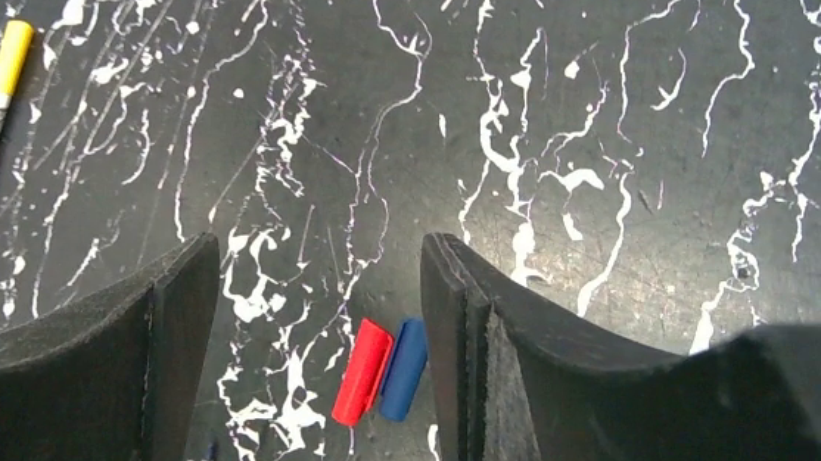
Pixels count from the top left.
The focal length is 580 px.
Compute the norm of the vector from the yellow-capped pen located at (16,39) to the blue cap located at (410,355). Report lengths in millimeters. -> 272 mm
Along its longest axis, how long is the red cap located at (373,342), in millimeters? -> 41 mm
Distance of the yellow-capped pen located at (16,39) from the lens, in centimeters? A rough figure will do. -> 32 cm
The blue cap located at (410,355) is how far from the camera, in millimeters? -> 230 mm
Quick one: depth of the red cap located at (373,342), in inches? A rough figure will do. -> 9 in
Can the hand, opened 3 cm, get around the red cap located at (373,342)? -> yes
